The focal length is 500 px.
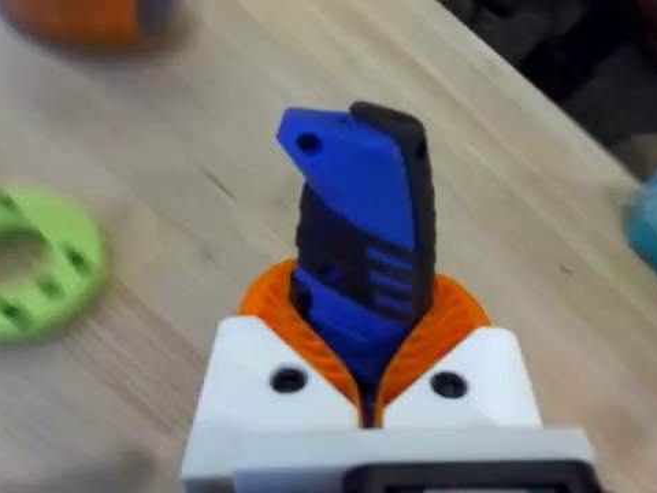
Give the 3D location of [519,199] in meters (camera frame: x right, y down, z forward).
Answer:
(0.163, -0.040, 0.421)

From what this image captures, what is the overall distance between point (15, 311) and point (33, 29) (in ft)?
0.620

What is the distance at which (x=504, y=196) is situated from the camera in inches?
16.38

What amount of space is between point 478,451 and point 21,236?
27.5cm

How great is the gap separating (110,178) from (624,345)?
413 millimetres

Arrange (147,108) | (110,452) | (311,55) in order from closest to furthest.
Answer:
(110,452) → (147,108) → (311,55)

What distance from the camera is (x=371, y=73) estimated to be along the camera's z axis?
0.419 metres

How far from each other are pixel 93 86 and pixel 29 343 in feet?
0.562

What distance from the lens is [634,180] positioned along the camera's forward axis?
0.474 metres

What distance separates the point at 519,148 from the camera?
0.440 metres

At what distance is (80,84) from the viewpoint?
338mm

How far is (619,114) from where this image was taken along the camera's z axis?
155.1 cm

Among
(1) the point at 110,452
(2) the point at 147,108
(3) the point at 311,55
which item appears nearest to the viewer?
(1) the point at 110,452

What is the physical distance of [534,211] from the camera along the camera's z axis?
0.421 meters

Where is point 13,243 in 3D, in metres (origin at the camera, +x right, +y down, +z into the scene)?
(-0.172, -0.002, 0.282)

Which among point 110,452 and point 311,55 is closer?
point 110,452

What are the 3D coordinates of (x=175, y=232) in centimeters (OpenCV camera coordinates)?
(-9.6, -0.9, 31.9)

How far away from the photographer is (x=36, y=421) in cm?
26.1

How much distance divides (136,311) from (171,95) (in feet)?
0.512

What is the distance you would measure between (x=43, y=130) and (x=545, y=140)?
40.2cm

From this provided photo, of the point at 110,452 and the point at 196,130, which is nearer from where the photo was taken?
the point at 110,452

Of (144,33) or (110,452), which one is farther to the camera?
(144,33)

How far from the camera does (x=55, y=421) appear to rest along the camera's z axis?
0.264m
